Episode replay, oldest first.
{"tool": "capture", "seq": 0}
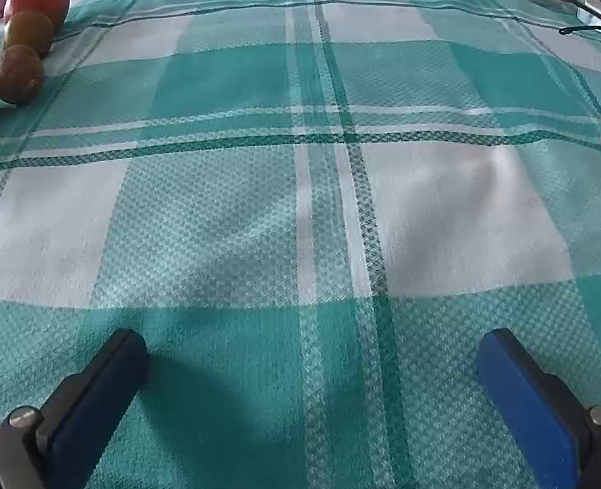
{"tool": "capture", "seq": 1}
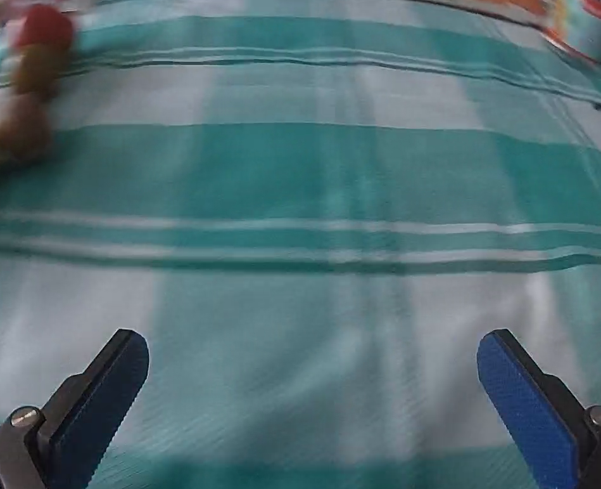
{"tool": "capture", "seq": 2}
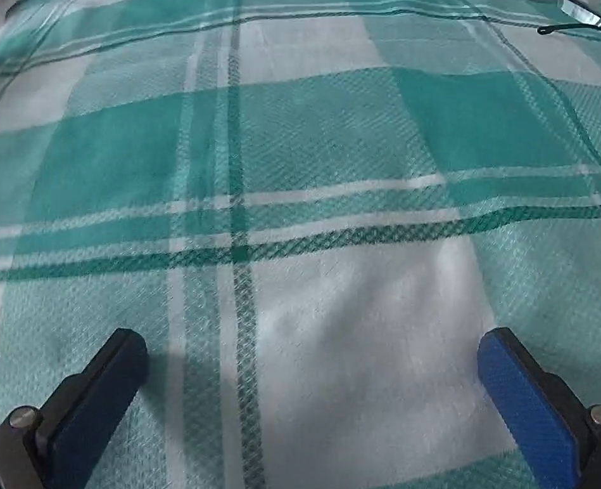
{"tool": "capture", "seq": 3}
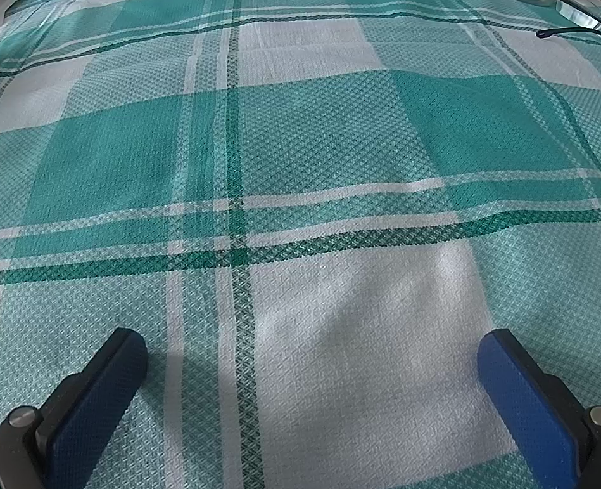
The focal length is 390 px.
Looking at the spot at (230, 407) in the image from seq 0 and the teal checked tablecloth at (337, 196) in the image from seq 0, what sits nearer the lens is the spot at (230, 407) in the image from seq 0.
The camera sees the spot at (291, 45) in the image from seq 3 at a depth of 20.4 centimetres.
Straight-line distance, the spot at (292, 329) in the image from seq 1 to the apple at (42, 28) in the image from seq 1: 28.8 centimetres.
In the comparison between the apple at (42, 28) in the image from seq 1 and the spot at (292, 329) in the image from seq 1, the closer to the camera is the spot at (292, 329) in the image from seq 1.
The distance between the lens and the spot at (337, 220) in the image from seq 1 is 17.2 centimetres.
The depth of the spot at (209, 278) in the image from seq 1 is 15.3 centimetres.
